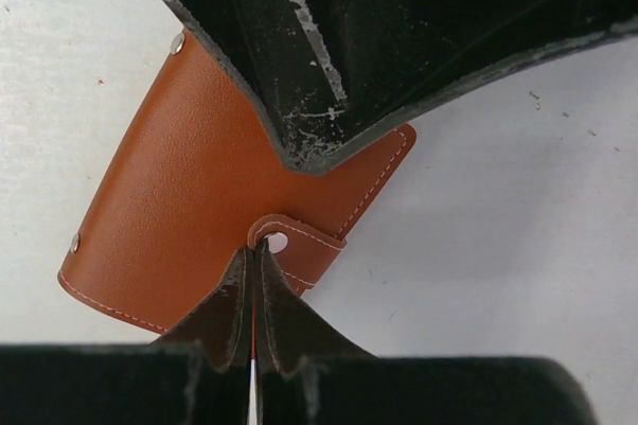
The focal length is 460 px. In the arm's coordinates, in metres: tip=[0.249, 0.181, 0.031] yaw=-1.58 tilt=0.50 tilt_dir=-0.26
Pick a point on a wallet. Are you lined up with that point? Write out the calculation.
Wallet: pixel (199, 194)
Going straight down, the gripper lands at: (245, 227)
Error right in the image: about -0.016 m
Error up in the image: about 0.021 m
Image right, in the arm's axes = (cos(yaw), sin(yaw)) = (cos(-1.58), sin(-1.58)) = (-0.009, -1.000)
Image up, in the arm's axes = (-sin(yaw), cos(yaw)) = (1.000, -0.009)
Move = error right * image right + error up * image up = -0.016 * (-0.009, -1.000) + 0.021 * (1.000, -0.009) = (0.021, 0.016) m
Goal = tip + move = (0.249, 0.181) + (0.021, 0.016) = (0.270, 0.197) m
Distance to move = sqrt(0.021^2 + 0.016^2) = 0.026 m
Lined up (within 0.02 m)? 0.026 >= 0.02, so no
